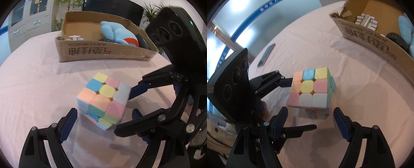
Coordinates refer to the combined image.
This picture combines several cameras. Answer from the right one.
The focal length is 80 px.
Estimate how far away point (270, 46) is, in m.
0.396
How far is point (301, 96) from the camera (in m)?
0.115
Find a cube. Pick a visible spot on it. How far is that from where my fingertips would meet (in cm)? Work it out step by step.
Where the fingertips would meet: at (310, 107), depth: about 12.9 cm
Cube: at (311, 89), depth: about 11.3 cm
Forward = object depth - fingertip depth = 11.3 - 12.9 = -1.6 cm
Right of the fingertips: about 0.2 cm
Down from the fingertips: about -3.1 cm
Total distance = sqrt(forward^2 + right^2 + down^2) = sqrt((-1.6)^2 + 0.2^2 + (-3.1)^2) = 3.5 cm
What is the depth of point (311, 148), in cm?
11.9
